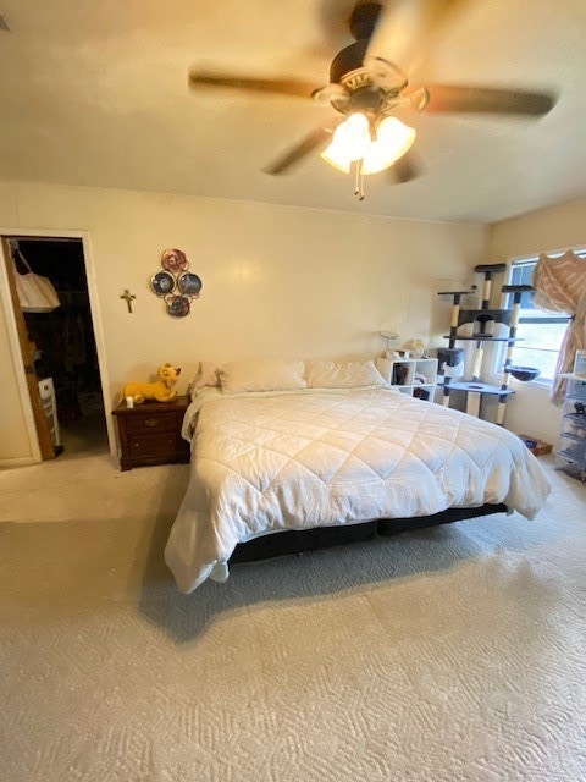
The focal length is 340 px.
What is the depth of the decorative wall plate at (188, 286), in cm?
313.3
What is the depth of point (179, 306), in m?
3.146
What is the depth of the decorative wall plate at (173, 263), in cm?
306.2
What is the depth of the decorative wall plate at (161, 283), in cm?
307.0
